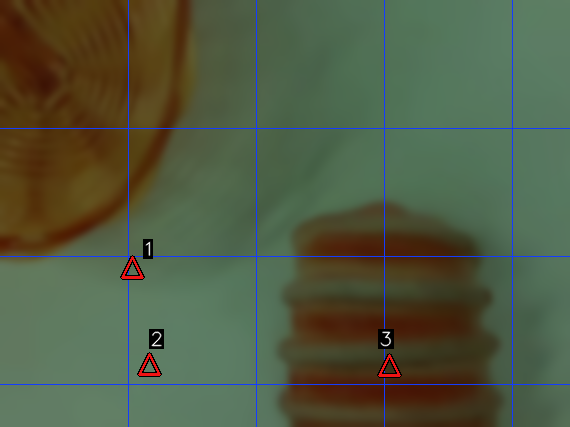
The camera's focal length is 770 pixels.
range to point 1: 244mm
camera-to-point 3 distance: 197mm
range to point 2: 239mm
